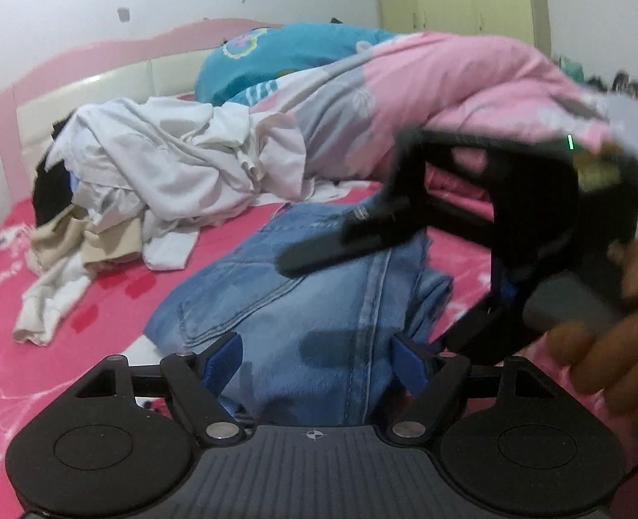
Does the pink bed seen at [104, 291] fall at a range of less than 73 centimetres from the camera? (Y/N) Y
For this image, determine the depth of pixel [547, 283]. No need to be exact. Spell it out. twelve centimetres
Work out whether pixel [369, 103] or pixel [53, 281] is the more distant one. pixel [369, 103]
I need to know if pixel [465, 169] is closer than 30 centimetres to the camera. (Y/N) Y
Under 10 centimetres from the camera, pixel [172, 428]? (Y/N) Y
